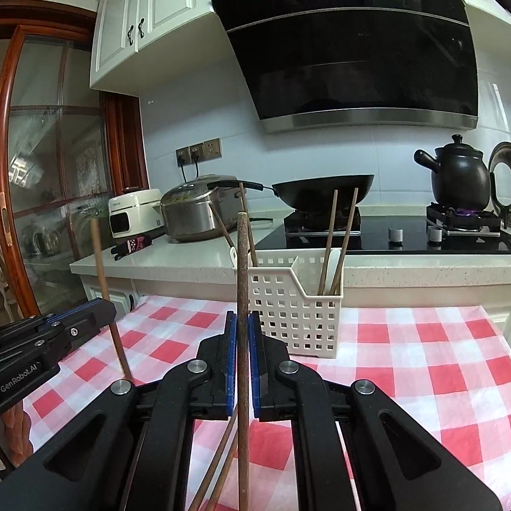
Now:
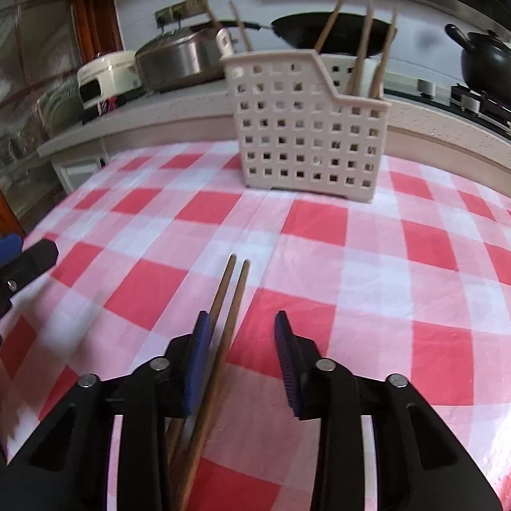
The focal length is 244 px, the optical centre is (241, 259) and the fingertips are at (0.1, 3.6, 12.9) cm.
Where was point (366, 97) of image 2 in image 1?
[328, 290]
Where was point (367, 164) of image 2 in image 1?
[330, 335]
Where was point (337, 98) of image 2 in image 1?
[306, 297]
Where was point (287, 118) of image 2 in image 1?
[275, 311]
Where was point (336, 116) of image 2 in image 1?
[306, 308]
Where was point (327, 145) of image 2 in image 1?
[302, 326]
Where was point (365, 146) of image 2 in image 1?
[326, 325]
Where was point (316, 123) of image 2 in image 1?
[294, 314]
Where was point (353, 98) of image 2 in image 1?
[317, 296]
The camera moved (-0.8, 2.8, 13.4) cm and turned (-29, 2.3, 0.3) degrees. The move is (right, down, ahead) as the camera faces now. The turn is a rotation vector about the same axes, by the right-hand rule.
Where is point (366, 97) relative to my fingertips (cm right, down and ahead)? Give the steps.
Same point in image 1: (328, 290)
Lens distortion: too large to triangulate
Depth ≈ 17.9 cm
Right of the camera ≈ 12.5 cm
Down from the camera ≈ -16.3 cm
From the fingertips = (right, down, depth) - fingertips = (12.5, -16.3, 17.9) - (0.1, 3.6, 12.9) = (12.4, -19.9, 5.0) cm
Between the fingers? no
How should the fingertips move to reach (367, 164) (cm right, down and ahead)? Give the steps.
Same point in image 1: (330, 335)
Lens distortion: too large to triangulate
Depth ≈ 19.2 cm
Right of the camera ≈ 11.7 cm
Down from the camera ≈ -8.8 cm
From the fingertips = (right, down, depth) - fingertips = (11.7, -8.8, 19.2) - (0.1, 3.6, 12.9) = (11.6, -12.4, 6.3) cm
Between the fingers? no
